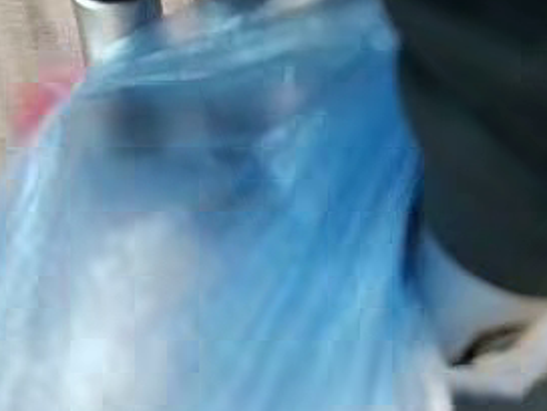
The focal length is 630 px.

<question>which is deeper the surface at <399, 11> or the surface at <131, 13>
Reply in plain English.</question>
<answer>Of the surface at <399, 11> and the surface at <131, 13>, the one sitting further away is the surface at <131, 13>.</answer>
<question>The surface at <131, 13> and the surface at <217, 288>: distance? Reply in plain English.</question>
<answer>A string stretched from the surface at <131, 13> to the surface at <217, 288> would measure 5.9 cm.</answer>
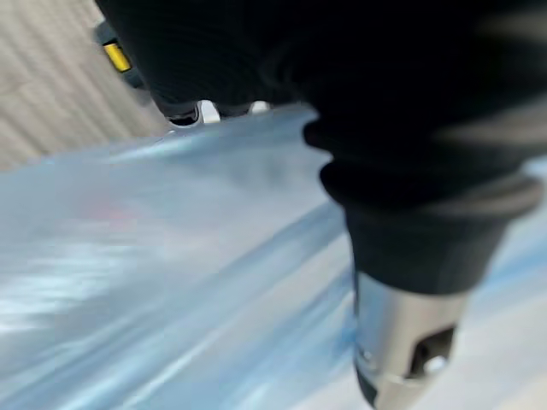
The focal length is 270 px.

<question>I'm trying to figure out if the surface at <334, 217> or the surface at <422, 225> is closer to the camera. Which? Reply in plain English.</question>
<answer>Of the two, the surface at <334, 217> and the surface at <422, 225>, the one nearest the camera is the surface at <422, 225>.</answer>
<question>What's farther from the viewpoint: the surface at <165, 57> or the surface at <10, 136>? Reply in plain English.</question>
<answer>Given the surface at <165, 57> and the surface at <10, 136>, the farther one from the lens is the surface at <10, 136>.</answer>
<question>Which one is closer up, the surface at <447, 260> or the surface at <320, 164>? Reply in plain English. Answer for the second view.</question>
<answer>Of the surface at <447, 260> and the surface at <320, 164>, the camera is closer to the surface at <447, 260>.</answer>
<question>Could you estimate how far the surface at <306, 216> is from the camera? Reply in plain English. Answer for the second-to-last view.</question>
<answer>Along the camera's viewing axis, the surface at <306, 216> is 10.8 cm out.</answer>
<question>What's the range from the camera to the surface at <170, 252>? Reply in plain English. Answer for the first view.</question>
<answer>The distance between the lens and the surface at <170, 252> is 10.9 cm.</answer>
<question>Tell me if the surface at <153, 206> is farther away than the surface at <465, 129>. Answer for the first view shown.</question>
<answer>Yes</answer>
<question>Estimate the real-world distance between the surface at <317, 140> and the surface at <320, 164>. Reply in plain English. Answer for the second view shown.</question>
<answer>The surface at <317, 140> and the surface at <320, 164> are 5.4 cm apart.</answer>
